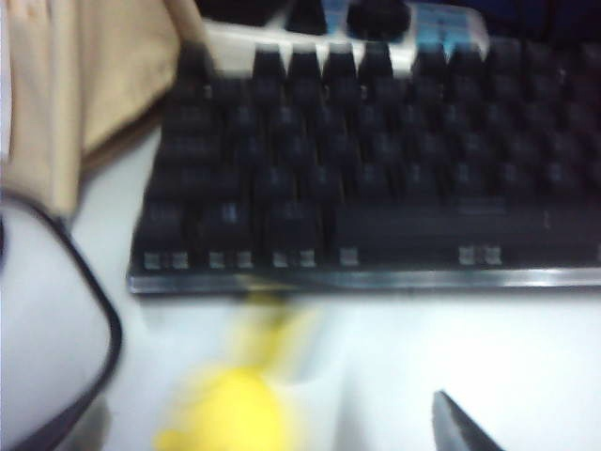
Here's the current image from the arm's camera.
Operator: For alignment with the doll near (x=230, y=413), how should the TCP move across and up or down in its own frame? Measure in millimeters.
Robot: Left: 16 millimeters, then down: 42 millimeters.
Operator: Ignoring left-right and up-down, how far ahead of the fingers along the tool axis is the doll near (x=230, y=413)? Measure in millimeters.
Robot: 28 millimeters.
